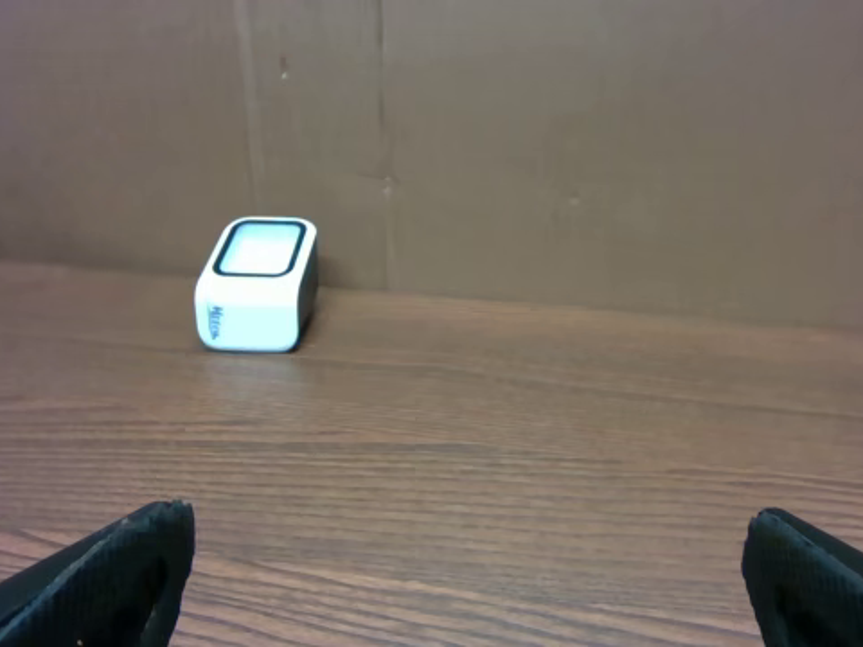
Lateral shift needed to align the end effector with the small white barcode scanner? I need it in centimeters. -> 18.3 centimetres left
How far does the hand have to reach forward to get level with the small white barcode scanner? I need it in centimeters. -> 38.5 centimetres
